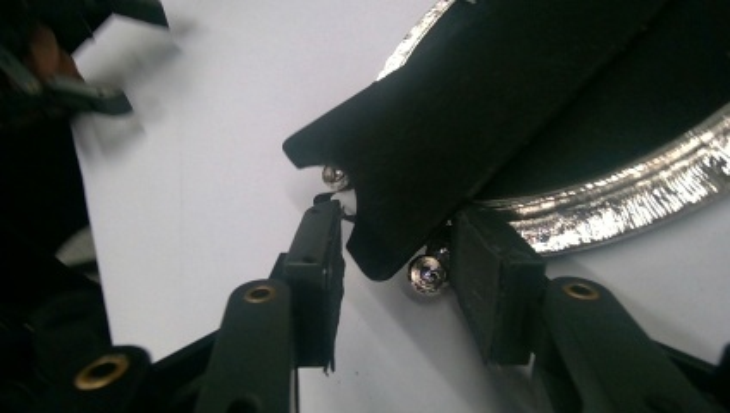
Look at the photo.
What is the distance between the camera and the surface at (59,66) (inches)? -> 10.4
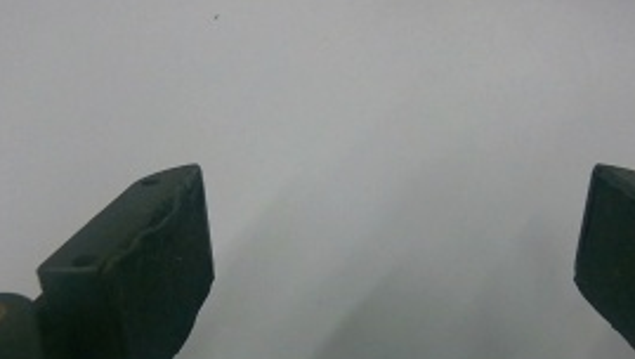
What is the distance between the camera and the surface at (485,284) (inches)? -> 4.8
